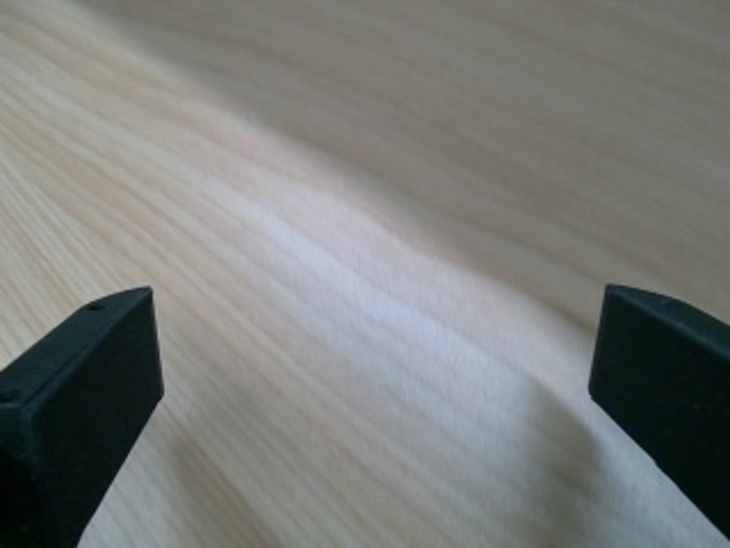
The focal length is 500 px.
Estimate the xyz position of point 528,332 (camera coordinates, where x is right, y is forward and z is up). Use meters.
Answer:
(0.038, 0.120, -0.014)

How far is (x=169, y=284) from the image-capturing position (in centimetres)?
12.2

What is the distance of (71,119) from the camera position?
0.505ft

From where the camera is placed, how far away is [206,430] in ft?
0.338

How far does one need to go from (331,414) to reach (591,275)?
75 mm

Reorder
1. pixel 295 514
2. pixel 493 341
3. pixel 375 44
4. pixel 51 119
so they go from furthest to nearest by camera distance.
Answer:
pixel 375 44 → pixel 51 119 → pixel 493 341 → pixel 295 514

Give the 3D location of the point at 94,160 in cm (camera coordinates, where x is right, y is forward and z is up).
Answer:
(-8.2, 14.4, 3.4)

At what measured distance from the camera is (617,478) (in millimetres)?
103

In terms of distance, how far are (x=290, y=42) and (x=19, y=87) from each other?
96mm

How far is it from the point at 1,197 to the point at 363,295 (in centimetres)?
10.9

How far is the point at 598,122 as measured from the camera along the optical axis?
162 millimetres

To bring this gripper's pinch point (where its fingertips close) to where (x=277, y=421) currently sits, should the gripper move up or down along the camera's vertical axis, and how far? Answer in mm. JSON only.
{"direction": "down", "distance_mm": 25}

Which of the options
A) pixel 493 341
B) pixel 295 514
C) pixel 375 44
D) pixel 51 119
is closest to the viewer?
pixel 295 514

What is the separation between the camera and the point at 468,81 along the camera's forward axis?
0.171 m

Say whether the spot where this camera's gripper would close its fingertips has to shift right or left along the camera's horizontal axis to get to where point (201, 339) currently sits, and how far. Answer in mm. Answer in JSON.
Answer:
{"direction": "left", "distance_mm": 39}

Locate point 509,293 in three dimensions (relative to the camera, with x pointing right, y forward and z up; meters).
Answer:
(0.036, 0.125, -0.005)

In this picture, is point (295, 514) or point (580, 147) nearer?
point (295, 514)

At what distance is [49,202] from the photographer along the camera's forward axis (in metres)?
0.135

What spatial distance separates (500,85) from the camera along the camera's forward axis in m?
0.170

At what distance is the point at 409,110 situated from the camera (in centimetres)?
16.1

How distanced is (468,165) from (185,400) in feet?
0.333

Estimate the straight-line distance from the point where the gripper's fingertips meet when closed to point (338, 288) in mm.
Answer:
14

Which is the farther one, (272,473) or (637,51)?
(637,51)

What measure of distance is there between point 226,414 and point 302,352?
0.84 inches

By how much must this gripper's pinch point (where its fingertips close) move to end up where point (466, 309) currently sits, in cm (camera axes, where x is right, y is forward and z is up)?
(2.4, 1.0, -0.2)

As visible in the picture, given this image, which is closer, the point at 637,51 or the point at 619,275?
the point at 619,275

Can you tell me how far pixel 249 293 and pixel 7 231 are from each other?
7.2cm
